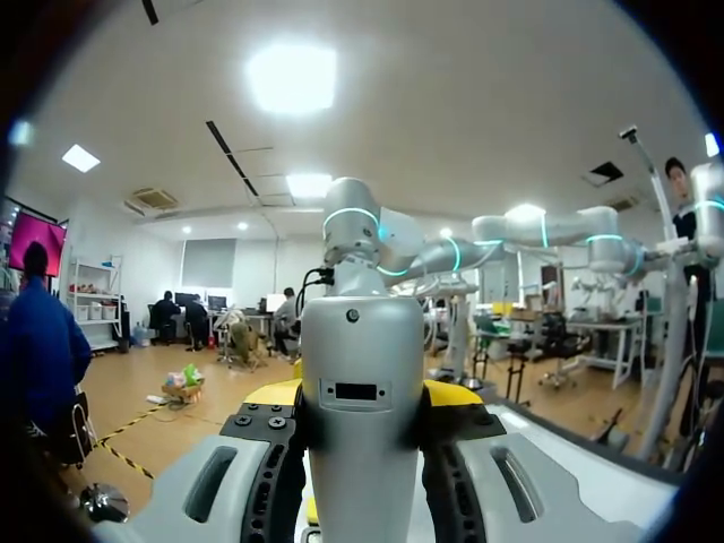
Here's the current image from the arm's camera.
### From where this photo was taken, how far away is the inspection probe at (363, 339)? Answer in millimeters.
about 75 millimeters

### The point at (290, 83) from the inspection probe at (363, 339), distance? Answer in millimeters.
about 1921 millimeters

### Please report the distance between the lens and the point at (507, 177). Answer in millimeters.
about 2566 millimeters

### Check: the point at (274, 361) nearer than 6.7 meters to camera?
yes

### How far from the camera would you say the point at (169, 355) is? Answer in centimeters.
about 290.7 centimeters

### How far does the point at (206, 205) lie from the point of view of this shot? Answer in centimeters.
about 327.1 centimeters

